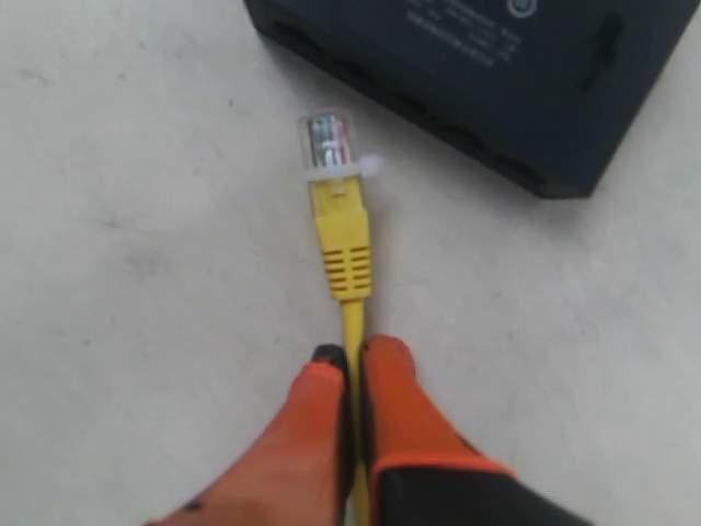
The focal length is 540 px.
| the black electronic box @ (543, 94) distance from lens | 4 inches. |
